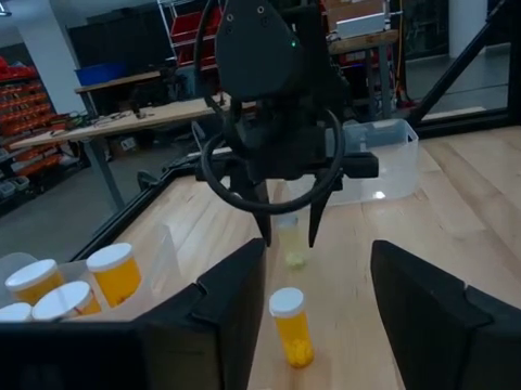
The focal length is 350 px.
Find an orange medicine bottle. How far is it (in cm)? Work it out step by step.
Position in the image: (287, 299)
Edge pixels: (277, 330), (307, 325)
Size in pixels = √((307 − 277)² + (330 − 325)²) = 30 px
True size ≈ 2.3 cm
Depth = focal length × true size / size in pixels = 350 × 2.3 / 30 = 26.8 cm
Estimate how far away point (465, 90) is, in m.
3.375
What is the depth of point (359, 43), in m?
1.833
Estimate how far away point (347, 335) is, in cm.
30.1
